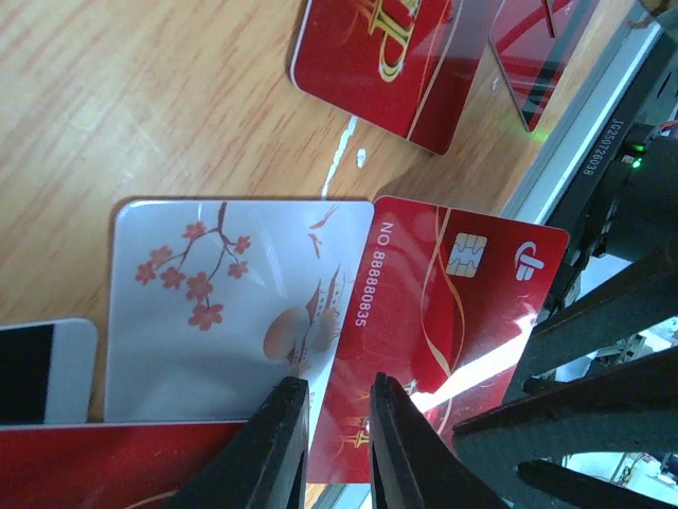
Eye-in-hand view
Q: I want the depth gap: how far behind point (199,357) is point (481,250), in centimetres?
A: by 3.1 cm
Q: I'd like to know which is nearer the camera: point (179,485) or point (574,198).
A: Closer: point (179,485)
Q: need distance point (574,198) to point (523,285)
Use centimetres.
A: I'd say 10.7 cm.
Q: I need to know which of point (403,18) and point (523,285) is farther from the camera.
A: That would be point (523,285).
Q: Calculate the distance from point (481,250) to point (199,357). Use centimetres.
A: I get 7.0 cm.
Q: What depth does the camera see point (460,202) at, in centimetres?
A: 12.3 cm or so.
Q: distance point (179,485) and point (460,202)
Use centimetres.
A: That's roughly 10.0 cm.
